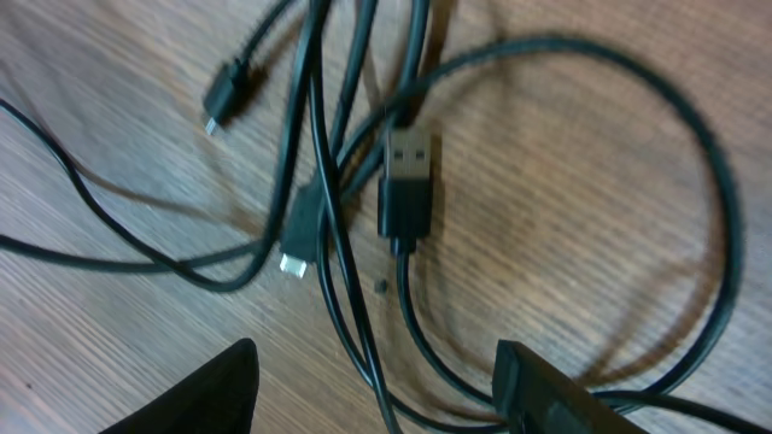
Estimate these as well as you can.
fingertips—the USB plug at pixel column 405, row 188 distance, in inches?
About 1.7 in

